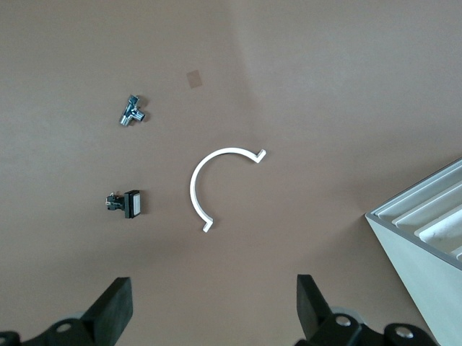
Along the tool's pointing axis, how far past the tip is the white curved strip near x=228, y=151?
Looks like 389 mm.
Should the hand be moved left or right to match up with the small bolt near x=403, y=331?
My answer: right.
am I lined up on the white curved strip near x=228, y=151 to within 46 mm
No
